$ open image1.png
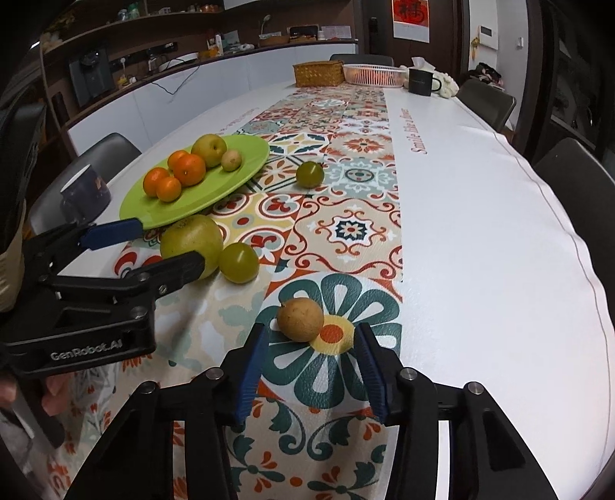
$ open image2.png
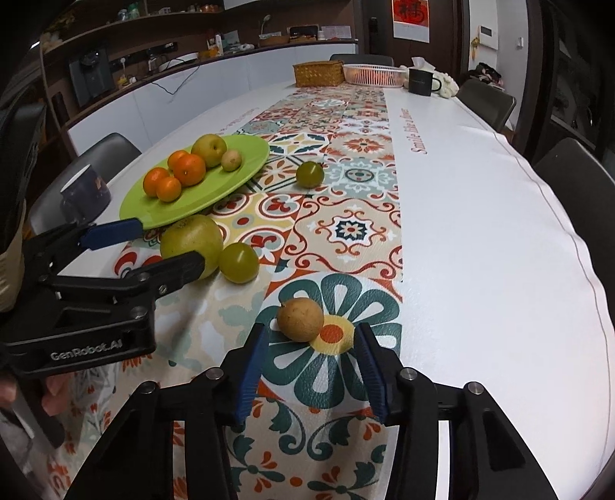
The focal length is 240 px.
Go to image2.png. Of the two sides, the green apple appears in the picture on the left.
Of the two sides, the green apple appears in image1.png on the left.
